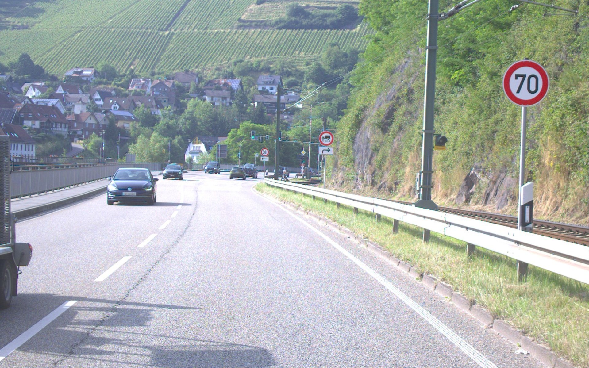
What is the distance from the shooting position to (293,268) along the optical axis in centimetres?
1572

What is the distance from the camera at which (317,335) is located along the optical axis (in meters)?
9.53

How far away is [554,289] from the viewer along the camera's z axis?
34.4 feet

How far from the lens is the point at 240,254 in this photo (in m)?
18.1

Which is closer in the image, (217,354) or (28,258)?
(217,354)

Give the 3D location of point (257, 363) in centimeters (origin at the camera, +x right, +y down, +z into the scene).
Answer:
(-27, 139, 804)

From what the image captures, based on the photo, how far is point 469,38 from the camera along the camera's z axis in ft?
183

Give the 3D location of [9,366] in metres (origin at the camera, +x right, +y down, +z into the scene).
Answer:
(-2.16, 1.41, 8.02)

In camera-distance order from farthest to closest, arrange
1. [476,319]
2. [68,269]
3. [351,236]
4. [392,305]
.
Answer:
1. [351,236]
2. [68,269]
3. [392,305]
4. [476,319]

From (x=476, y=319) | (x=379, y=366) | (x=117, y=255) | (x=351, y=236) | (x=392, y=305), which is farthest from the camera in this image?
(x=351, y=236)

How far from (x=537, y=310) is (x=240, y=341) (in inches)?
106

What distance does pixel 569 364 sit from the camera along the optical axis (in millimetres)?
7566

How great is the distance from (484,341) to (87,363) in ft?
11.3

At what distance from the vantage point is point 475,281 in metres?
11.6

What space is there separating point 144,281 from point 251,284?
1.45m

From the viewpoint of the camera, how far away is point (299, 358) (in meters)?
8.34

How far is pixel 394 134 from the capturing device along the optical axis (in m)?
68.2

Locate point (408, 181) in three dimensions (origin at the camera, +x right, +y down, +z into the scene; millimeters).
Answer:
(7263, 75, 66083)

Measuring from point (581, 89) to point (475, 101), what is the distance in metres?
11.4

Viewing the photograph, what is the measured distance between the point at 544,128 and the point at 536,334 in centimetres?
3383

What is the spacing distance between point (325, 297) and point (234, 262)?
4.72 metres

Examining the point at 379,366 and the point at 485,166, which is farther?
the point at 485,166

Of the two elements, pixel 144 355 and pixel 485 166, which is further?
pixel 485 166
